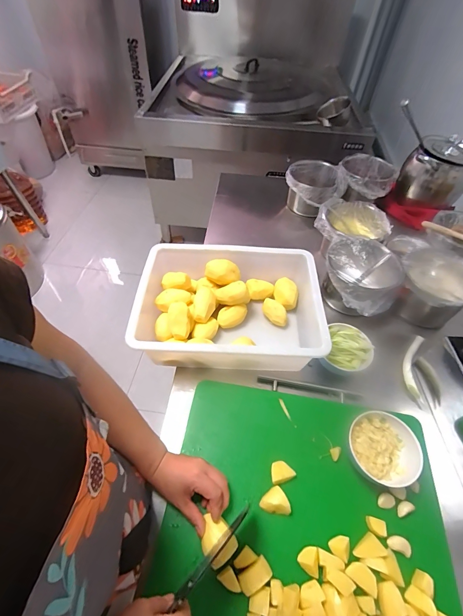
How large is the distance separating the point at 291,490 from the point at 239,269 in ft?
1.456

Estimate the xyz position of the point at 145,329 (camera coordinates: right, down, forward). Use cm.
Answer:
(-18.3, 4.5, 64.5)

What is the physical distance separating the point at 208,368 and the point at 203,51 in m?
2.568

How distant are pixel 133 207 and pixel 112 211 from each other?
7.94 inches

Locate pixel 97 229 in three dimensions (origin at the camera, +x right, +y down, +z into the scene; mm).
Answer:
(-1081, -631, 2460)

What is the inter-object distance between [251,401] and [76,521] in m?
0.369

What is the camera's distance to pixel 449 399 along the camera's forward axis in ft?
1.932

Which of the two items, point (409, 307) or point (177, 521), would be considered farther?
point (409, 307)

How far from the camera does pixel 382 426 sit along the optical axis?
1.651ft

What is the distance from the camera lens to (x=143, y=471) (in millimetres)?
437

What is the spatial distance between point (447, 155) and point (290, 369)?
0.800m

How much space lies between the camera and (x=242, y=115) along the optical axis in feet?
4.749

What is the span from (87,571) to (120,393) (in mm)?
224

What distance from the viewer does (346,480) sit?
480 millimetres

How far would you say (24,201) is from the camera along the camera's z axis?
6.121 feet

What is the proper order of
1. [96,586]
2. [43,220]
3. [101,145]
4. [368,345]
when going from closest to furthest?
[96,586], [368,345], [43,220], [101,145]

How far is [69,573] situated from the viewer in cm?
21.6

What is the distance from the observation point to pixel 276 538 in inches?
17.03

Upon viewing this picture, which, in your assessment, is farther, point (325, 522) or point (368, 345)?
point (368, 345)

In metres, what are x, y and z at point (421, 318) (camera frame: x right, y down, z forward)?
(0.427, 0.023, 0.683)

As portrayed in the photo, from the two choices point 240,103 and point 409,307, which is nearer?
point 409,307

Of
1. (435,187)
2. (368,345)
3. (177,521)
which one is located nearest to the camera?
(177,521)

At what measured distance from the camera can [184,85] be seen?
1.610m
